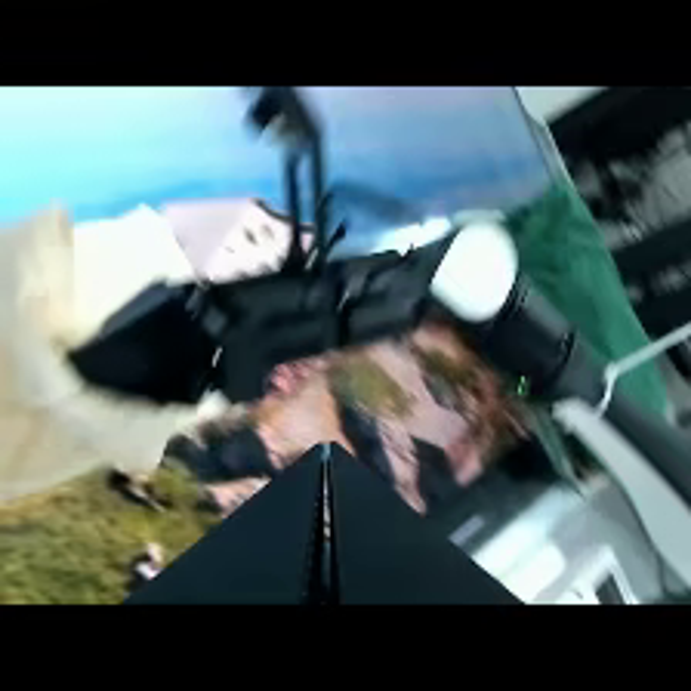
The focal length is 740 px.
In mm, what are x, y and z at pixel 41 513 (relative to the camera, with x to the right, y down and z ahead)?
(-206, 115, 543)

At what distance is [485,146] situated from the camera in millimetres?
1062

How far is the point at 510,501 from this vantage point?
89.8 centimetres

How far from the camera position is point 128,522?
1.916 feet

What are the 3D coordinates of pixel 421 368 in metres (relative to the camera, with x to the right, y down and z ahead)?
(0.114, 0.013, 0.851)

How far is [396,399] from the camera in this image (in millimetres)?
813

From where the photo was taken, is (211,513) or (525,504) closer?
(211,513)

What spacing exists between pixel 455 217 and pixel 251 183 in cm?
31.8

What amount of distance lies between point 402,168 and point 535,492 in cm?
43.8

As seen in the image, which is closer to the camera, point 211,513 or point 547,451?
point 211,513

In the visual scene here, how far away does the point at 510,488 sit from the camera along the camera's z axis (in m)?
0.906

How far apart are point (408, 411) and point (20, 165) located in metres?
0.460

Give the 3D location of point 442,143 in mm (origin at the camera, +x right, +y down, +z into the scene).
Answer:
(162, -288, 995)

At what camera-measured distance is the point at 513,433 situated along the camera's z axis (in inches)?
36.66

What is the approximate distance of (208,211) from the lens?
0.713 m

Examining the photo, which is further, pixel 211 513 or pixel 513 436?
pixel 513 436

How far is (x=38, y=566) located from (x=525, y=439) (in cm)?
62.2

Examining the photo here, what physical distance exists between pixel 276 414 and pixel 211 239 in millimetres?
179

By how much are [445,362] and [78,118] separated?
48.0 centimetres

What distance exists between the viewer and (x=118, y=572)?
22.36 inches

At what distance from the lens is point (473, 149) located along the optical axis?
1039 mm
